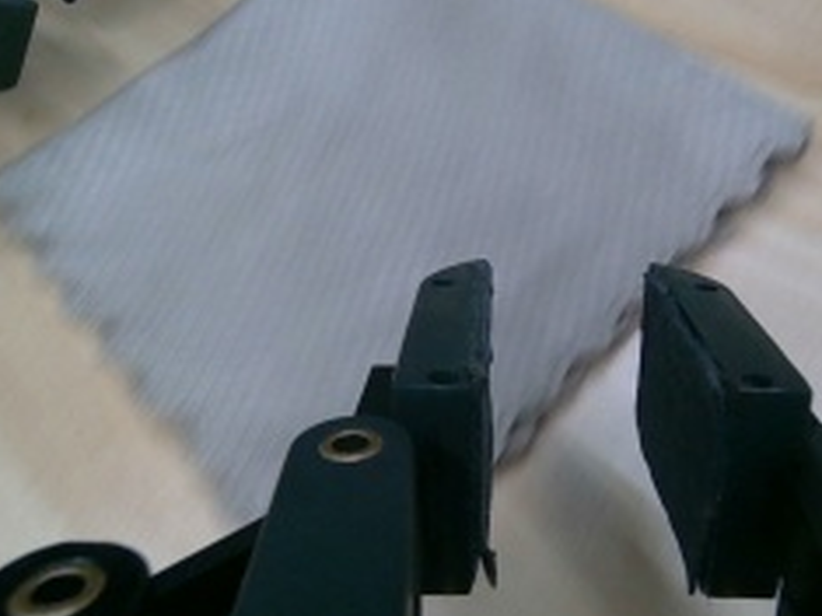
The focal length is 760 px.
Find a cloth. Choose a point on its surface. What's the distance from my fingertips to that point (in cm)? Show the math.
Where the fingertips would meet: pixel (566, 348), depth ≈ 11.2 cm
Cloth: pixel (417, 117), depth ≈ 17.0 cm
Ahead = object depth - fingertip depth = 17.0 - 11.2 = 5.8 cm
Right of the fingertips ≈ -2.9 cm
Down from the fingertips ≈ -4.8 cm
Total distance = sqrt(ahead^2 + right^2 + down^2) = sqrt(5.8^2 + (-2.9)^2 + (-4.8)^2) = 8.1 cm
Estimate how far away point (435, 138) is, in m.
0.167
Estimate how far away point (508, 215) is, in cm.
15.4
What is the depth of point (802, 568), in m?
0.070
